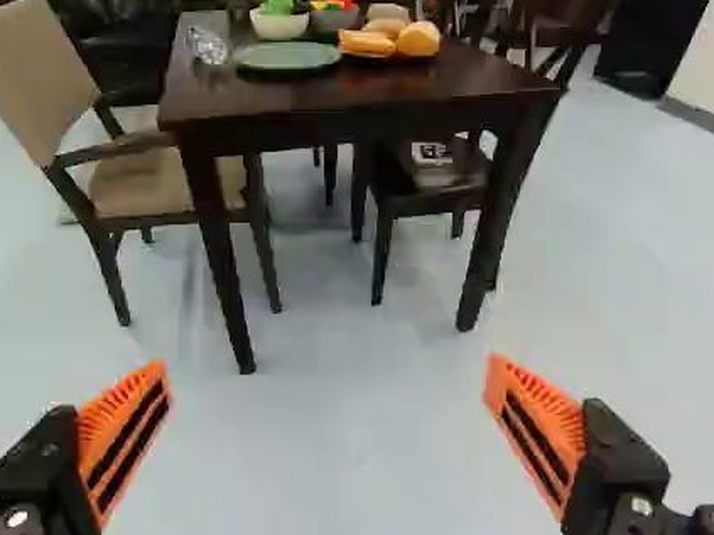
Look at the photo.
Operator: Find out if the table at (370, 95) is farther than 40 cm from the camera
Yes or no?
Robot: Yes.
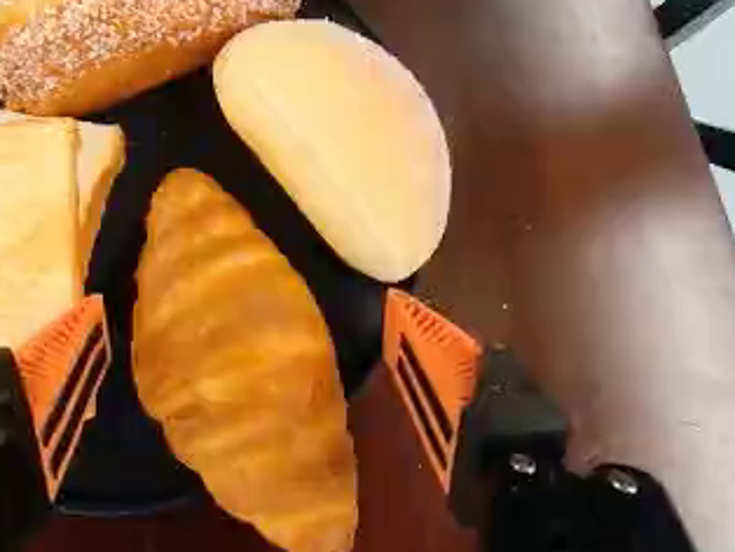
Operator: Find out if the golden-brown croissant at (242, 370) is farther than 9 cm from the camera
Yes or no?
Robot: Yes.
